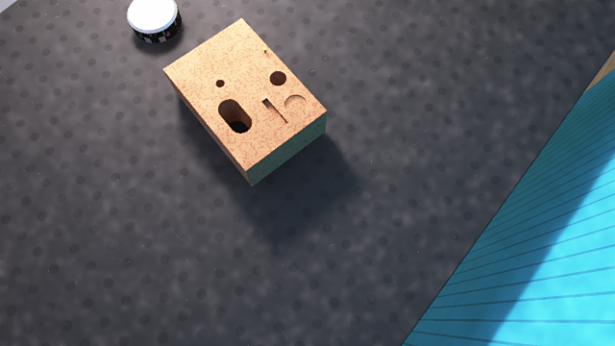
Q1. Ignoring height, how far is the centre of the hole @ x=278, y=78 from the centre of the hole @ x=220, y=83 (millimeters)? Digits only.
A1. 86

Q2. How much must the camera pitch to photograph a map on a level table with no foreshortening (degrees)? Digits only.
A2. 19

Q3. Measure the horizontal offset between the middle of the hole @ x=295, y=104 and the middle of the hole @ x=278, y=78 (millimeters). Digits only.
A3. 51

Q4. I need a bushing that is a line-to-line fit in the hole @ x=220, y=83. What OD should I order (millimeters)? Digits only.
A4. 14

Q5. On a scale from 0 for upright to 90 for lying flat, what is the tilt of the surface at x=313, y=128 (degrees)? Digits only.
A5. 0

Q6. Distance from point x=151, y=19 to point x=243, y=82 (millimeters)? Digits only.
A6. 223

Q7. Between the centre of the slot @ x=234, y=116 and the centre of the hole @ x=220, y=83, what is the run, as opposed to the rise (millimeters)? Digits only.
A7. 59

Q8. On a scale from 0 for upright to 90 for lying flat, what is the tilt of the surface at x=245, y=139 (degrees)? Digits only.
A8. 90

